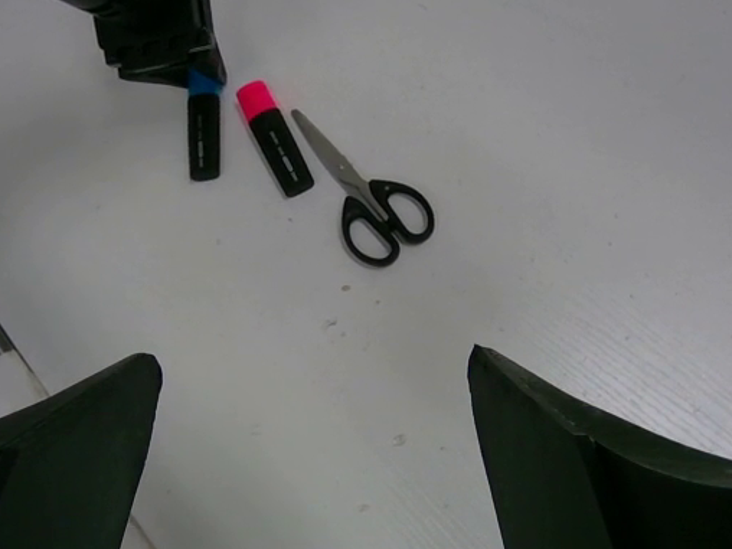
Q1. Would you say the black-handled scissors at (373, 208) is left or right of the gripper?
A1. Right, judging by the image.

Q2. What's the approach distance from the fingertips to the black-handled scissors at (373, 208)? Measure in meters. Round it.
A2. I'd say 0.22 m.

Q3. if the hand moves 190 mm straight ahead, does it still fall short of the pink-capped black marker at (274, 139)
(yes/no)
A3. yes

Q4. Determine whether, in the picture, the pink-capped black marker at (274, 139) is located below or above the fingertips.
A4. The pink-capped black marker at (274, 139) appears above the fingertips in the picture.

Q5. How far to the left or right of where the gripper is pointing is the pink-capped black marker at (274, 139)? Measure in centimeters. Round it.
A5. About 4 cm to the left, I think.

